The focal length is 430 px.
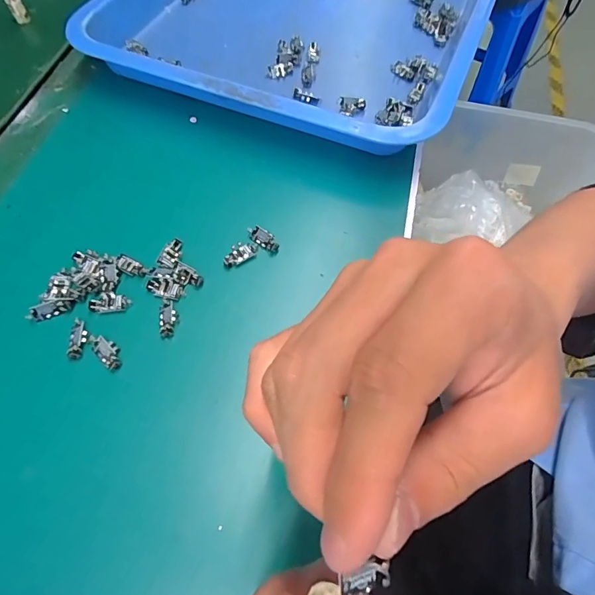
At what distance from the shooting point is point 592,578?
23.1 cm

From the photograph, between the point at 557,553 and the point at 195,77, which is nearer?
the point at 557,553

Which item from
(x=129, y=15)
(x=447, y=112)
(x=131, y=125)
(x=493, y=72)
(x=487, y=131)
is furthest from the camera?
(x=493, y=72)

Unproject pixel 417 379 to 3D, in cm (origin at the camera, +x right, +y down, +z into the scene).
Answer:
(2.7, 1.9, 9.7)

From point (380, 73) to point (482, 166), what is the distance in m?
0.722

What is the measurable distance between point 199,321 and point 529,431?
215 millimetres

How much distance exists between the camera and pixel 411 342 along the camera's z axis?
0.101 metres

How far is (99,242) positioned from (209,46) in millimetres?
242

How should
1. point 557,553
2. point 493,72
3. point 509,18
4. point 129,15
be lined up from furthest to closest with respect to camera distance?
1. point 493,72
2. point 509,18
3. point 129,15
4. point 557,553

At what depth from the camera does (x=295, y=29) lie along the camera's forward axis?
41.9 centimetres

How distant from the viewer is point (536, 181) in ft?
3.340

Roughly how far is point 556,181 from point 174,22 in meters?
0.923

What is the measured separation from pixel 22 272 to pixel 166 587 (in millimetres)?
226

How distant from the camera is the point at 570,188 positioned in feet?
3.261

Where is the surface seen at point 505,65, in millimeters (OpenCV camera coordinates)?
(646, -718, 1319)

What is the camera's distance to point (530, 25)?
118.1 cm

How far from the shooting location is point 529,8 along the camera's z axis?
3.620ft

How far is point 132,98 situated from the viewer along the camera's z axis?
381mm

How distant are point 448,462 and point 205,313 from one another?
20.8 cm

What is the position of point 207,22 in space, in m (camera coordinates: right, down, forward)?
(-0.094, -0.286, 0.442)

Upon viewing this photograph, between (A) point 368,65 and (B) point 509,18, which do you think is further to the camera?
(B) point 509,18

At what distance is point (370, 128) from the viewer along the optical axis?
0.312 meters

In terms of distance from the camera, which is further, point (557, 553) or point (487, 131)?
point (487, 131)
